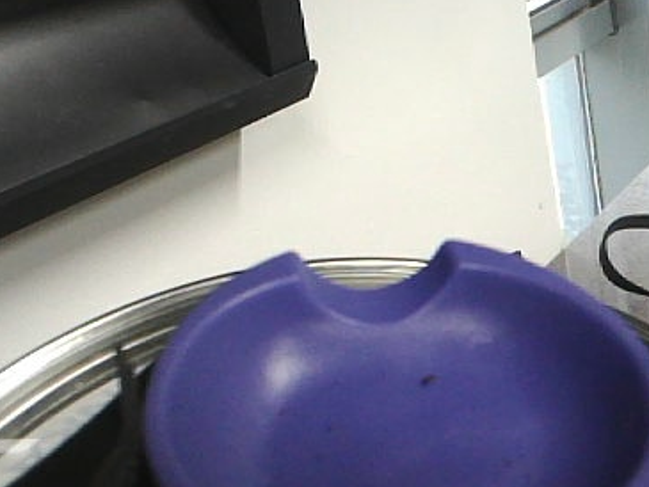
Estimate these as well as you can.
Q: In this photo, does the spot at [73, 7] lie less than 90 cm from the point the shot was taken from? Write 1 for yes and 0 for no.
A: 1
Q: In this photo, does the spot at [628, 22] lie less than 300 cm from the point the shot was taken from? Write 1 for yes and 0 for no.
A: 1
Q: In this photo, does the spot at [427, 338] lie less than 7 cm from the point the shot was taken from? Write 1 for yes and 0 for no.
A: 0
